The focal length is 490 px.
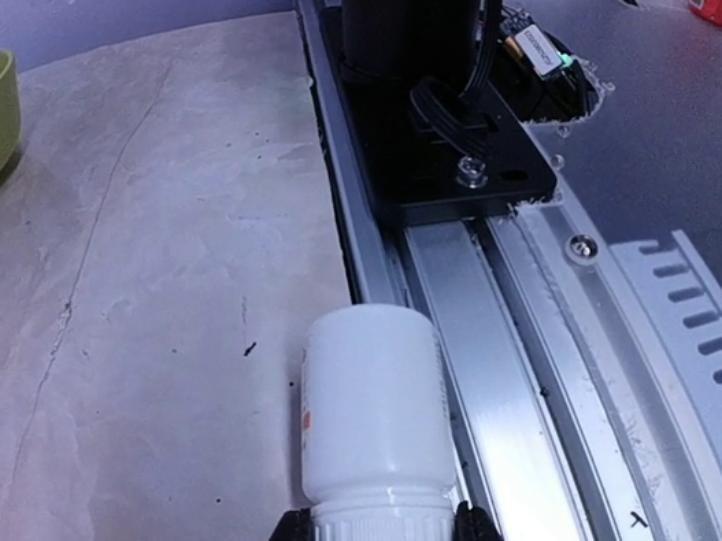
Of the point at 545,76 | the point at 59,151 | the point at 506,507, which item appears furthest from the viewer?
the point at 545,76

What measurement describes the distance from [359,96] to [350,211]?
0.06 meters

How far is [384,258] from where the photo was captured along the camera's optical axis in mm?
158

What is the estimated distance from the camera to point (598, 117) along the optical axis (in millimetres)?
211

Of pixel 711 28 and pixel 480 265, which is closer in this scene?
pixel 480 265

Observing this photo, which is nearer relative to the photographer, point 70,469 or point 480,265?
point 70,469

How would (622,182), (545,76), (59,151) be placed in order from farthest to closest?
(545,76) > (59,151) > (622,182)

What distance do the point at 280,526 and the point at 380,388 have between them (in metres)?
0.03

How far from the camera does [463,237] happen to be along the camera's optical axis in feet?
0.53

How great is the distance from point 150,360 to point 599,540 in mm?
134

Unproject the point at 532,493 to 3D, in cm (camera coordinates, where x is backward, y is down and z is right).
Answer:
(-10.7, 5.5, 4.3)

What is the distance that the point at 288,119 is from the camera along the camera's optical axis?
0.21m

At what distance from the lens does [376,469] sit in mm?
83

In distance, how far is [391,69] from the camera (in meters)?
0.20

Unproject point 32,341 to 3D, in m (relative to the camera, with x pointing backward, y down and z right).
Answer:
(-0.138, 0.023, -0.112)

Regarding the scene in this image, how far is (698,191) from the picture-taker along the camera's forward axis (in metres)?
0.18

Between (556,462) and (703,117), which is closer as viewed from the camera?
(556,462)

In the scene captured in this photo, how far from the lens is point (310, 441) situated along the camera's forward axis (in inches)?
3.68

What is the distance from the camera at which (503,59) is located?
0.25 meters

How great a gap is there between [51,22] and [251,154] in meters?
0.33

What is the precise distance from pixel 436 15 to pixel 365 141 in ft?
0.20

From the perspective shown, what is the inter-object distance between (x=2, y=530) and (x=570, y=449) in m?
0.16

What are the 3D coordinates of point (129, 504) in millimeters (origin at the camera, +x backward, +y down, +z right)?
(-106, 60, -61)
